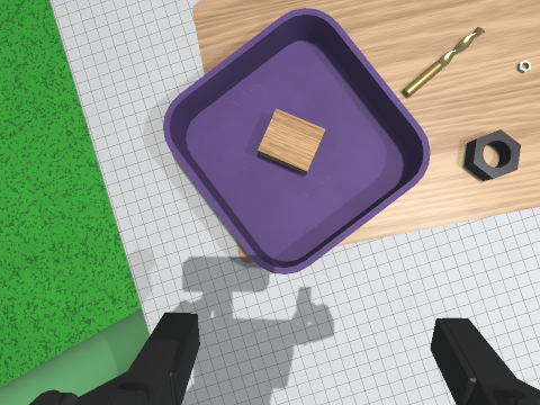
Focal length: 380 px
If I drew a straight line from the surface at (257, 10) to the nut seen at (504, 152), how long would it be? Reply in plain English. Straight-line distance, the surface at (257, 10) to the nut seen at (504, 152): 26.8 centimetres.
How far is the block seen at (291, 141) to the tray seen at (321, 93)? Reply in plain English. The direct distance between the block seen at (291, 141) and the tray seen at (321, 93) works out to 6.2 centimetres.
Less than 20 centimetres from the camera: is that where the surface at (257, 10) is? no
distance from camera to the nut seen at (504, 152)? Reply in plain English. The nut seen at (504, 152) is at a depth of 33.6 centimetres.
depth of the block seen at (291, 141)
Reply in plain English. The photo places the block seen at (291, 141) at a depth of 33.5 centimetres.
